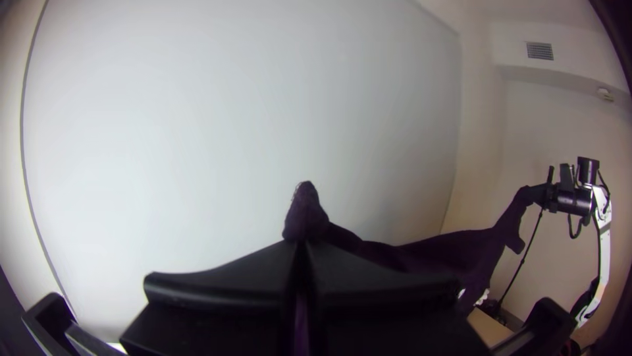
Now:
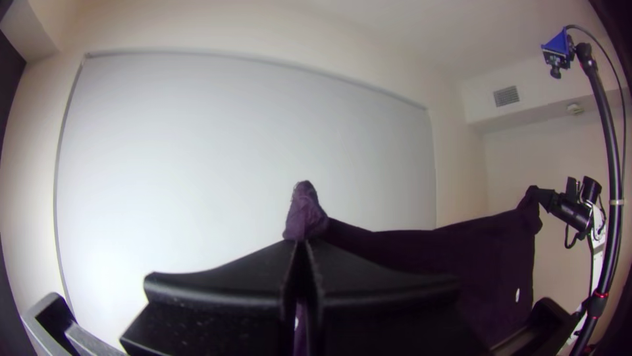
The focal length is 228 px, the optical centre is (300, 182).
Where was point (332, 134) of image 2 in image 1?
[356, 33]
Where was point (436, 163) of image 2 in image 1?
[464, 94]
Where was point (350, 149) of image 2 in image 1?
[377, 54]
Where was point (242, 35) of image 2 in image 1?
out of view
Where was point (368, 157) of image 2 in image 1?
[396, 68]
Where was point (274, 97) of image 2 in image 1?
out of view
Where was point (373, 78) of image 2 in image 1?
out of view
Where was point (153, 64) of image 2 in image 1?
out of view
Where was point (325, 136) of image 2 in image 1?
[348, 34]
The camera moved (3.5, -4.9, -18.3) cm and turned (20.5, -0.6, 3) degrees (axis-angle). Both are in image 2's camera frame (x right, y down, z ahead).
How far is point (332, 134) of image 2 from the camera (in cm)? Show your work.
Match in image 1: (356, 33)
Lens distortion: too large to triangulate
Depth ≈ 90.4 cm
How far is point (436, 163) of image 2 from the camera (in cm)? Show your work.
Match in image 1: (464, 94)
Lens distortion: too large to triangulate
Depth ≈ 116.0 cm
